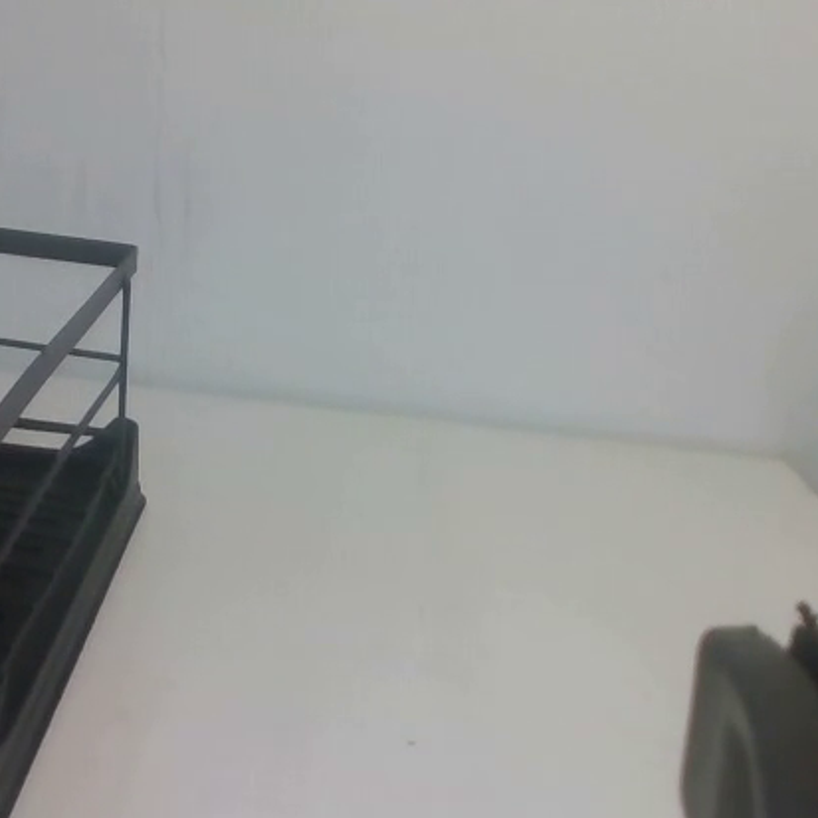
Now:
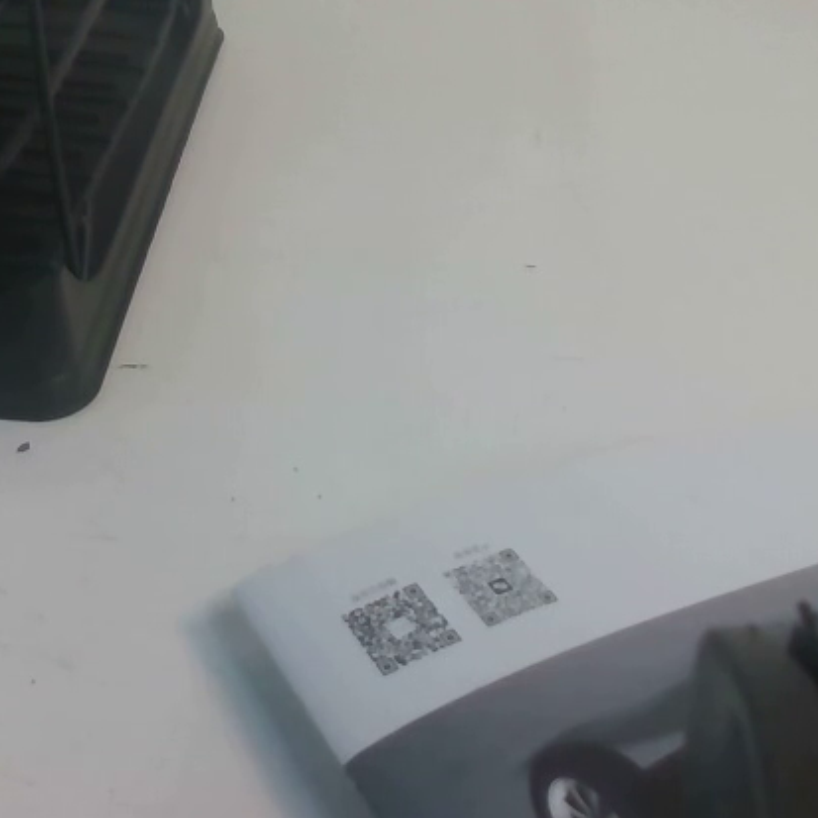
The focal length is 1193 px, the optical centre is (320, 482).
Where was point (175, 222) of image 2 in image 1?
[84, 680]
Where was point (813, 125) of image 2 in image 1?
[664, 622]
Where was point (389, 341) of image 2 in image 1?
[278, 817]
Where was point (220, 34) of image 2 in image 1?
[143, 500]
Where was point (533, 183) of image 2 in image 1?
[418, 660]
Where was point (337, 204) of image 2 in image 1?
[238, 670]
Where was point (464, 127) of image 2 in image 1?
[358, 601]
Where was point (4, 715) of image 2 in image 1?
out of view
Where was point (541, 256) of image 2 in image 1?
[423, 735]
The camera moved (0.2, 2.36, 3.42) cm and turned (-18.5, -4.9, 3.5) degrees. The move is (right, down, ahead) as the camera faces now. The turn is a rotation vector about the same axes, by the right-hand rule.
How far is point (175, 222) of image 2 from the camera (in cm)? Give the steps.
Match in image 1: (84, 680)
Lens distortion: small
Corrected for the turn = (84, 680) rotated by (18.5, 4.9, -3.5) degrees = (190, 302)
Disparity in y = 302 − 222 = 80 px
Pixels from centre = 302 − 482 = -180 px
Depth = (focal length × move down − pixels from centre × move ahead) / disparity = (1193 × 2.36 − (-180) × 3.42) / 80 = (2815.48 − (-615.6)) / 80 = 3431.08 / 80 = 42.9 cm
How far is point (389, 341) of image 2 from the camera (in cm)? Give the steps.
Match in image 1: (278, 817)
Lens distortion: small
Corrected for the turn = (278, 817) rotated by (18.5, 4.9, -3.5) degrees = (389, 422)
Disparity in y = 422 − 341 = 81 px
Pixels from centre = 422 − 482 = -60 px
Depth = (focal length × move down − pixels from centre × move ahead) / disparity = (1193 × 2.36 − (-60) × 3.42) / 81 = (2815.48 − (-205.2)) / 81 = 3020.68 / 81 = 37.3 cm
